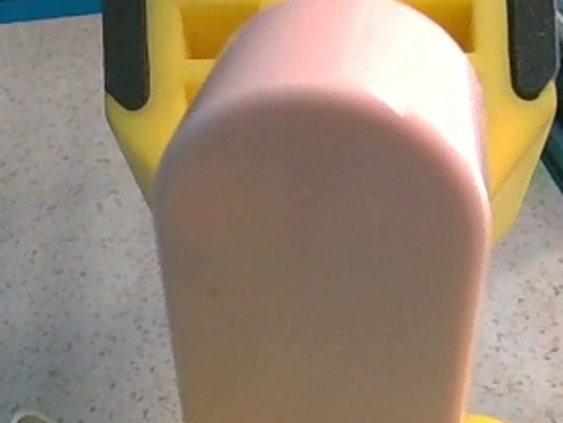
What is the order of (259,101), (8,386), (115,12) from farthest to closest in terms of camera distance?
(8,386)
(115,12)
(259,101)

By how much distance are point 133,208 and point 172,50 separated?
1.090 ft

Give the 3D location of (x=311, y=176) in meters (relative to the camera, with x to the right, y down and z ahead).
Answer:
(0.002, -0.002, 0.043)

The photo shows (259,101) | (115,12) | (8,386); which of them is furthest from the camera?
(8,386)

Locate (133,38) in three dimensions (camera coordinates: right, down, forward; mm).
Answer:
(-20, -23, 102)

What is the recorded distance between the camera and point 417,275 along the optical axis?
0.046 m

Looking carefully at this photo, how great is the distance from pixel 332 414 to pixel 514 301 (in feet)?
1.048

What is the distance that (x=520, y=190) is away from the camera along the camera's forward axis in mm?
106

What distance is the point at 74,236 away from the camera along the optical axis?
0.412m

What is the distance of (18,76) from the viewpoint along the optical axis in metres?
0.546

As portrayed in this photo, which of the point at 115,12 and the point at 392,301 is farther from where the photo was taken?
the point at 115,12

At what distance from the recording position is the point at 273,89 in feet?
0.139

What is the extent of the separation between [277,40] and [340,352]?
20 mm

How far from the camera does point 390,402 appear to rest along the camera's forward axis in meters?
0.051

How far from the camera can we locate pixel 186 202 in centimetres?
4.5

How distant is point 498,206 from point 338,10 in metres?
0.061

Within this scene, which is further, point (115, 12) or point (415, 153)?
point (115, 12)

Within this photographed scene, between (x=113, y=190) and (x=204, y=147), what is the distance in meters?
0.406

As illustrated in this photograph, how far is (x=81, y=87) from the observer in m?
0.528

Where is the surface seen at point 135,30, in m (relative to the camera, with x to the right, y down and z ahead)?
(-0.019, -0.024, 0.102)

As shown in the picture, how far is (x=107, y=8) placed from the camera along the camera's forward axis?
10.3 centimetres
